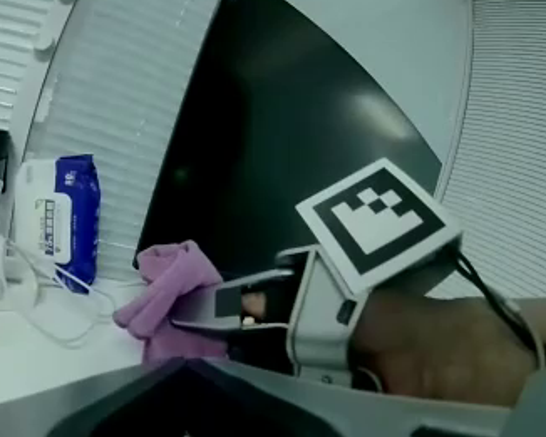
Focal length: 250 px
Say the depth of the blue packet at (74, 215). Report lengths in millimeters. Approx. 254 millimeters
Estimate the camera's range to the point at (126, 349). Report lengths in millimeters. Approx. 244 millimeters
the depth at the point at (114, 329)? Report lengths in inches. Approx. 10 inches
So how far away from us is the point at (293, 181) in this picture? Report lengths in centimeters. Approx. 34 centimeters
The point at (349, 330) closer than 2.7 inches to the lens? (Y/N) N
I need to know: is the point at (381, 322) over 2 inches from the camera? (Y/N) Y
